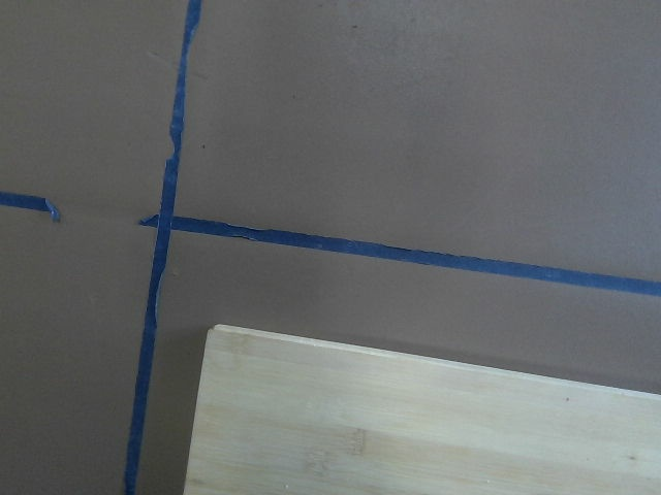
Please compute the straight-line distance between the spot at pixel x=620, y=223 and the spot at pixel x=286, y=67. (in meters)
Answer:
0.267 meters
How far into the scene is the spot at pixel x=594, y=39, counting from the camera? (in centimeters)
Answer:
34.3 centimeters
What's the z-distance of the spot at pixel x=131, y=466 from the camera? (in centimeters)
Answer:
35.6 centimeters
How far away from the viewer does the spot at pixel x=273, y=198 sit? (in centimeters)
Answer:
35.1 centimeters
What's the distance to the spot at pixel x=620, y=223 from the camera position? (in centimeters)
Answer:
34.4 centimeters
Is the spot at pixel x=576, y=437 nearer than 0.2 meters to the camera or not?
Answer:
no
